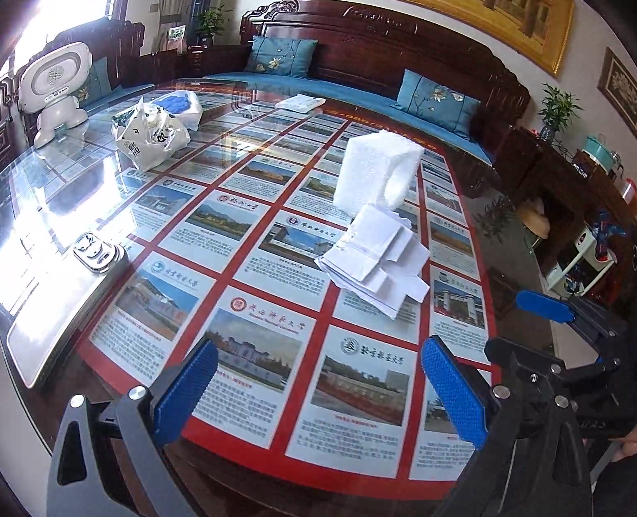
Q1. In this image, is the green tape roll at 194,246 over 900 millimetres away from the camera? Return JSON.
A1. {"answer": null}

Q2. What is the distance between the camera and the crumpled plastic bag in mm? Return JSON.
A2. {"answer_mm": 257}

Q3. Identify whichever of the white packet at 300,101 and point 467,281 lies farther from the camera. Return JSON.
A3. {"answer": "white packet at 300,101"}

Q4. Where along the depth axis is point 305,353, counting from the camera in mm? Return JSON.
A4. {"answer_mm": 158}

